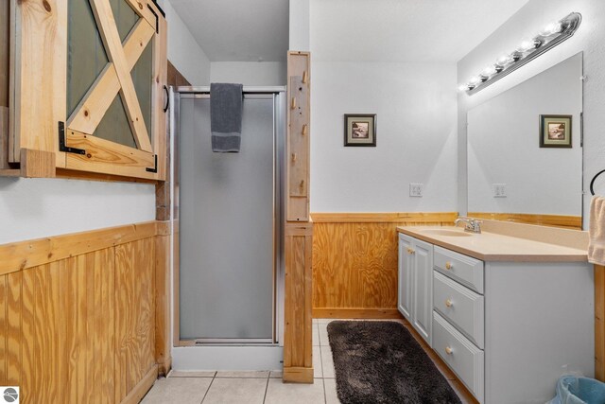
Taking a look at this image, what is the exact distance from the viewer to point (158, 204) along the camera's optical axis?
1.72m

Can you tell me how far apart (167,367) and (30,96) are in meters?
1.63

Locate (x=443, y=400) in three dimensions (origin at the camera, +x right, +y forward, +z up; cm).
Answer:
(80, 156, -112)

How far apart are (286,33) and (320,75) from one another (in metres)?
0.49

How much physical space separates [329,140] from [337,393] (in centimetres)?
202

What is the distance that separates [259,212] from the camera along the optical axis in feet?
5.95

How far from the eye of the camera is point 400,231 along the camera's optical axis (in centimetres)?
252

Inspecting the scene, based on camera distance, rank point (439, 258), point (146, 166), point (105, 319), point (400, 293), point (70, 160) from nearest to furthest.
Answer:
point (70, 160) → point (105, 319) → point (146, 166) → point (439, 258) → point (400, 293)

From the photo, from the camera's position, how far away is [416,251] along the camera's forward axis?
217cm

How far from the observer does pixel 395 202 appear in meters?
2.70

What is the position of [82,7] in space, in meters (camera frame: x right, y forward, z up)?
(-0.84, 1.06, 0.75)

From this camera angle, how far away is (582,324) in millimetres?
1356

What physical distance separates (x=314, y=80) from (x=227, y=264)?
6.22 feet

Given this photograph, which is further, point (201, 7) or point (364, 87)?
point (364, 87)

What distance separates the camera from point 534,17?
1.85 m

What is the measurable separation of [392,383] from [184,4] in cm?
292

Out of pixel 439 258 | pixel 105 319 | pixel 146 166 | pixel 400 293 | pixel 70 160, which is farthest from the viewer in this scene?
pixel 400 293

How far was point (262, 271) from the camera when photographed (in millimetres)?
1812

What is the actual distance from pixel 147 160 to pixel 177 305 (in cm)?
94

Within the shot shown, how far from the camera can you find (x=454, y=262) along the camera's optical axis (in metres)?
1.62

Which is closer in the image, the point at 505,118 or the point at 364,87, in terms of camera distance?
the point at 505,118

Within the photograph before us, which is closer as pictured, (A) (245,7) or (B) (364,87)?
(A) (245,7)

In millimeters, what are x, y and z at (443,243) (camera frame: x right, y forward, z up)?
(892, 1744, -263)
